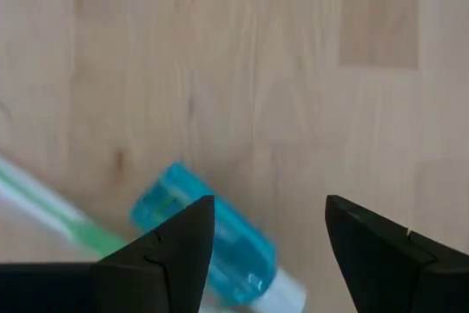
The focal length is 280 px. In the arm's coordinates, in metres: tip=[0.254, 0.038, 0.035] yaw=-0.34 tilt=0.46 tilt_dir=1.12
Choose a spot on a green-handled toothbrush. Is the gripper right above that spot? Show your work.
Green-handled toothbrush: at (42, 204)
Going straight down, the gripper lands at: (258, 200)
Gap right in the picture ~ -0.107 m
Gap up in the picture ~ -0.002 m
Picture right, in the arm's axes = (cos(yaw), sin(yaw)) = (cos(-0.34), sin(-0.34)) = (0.943, -0.333)
Picture up, in the arm's axes = (-sin(yaw), cos(yaw)) = (0.333, 0.943)
Move = gap right * picture right + gap up * picture up = -0.107 * (0.943, -0.333) + (-0.002) * (0.333, 0.943) = (-0.102, 0.034) m
New position = tip + move = (0.254, 0.038) + (-0.102, 0.034) = (0.152, 0.072) m
Length of the move = sqrt((-0.102)**2 + 0.034**2) = 0.108 m
Lined up (within 0.02 m)? 0.108 >= 0.02, so no
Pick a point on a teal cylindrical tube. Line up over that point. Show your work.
Teal cylindrical tube: at (240, 251)
Going straight down, the gripper lands at: (258, 200)
Gap right in the picture ~ -0.010 m
Gap up in the picture ~ -0.023 m
Picture right, in the arm's axes = (cos(yaw), sin(yaw)) = (cos(-0.34), sin(-0.34)) = (0.943, -0.333)
Picture up, in the arm's axes = (-sin(yaw), cos(yaw)) = (0.333, 0.943)
Move = gap right * picture right + gap up * picture up = -0.010 * (0.943, -0.333) + (-0.023) * (0.333, 0.943) = (-0.017, -0.018) m
New position = tip + move = (0.254, 0.038) + (-0.017, -0.018) = (0.237, 0.020) m
Length of the move = sqrt((-0.017)**2 + (-0.018)**2) = 0.025 m
Lined up before the move (within 0.02 m)? 0.025 >= 0.02, so no
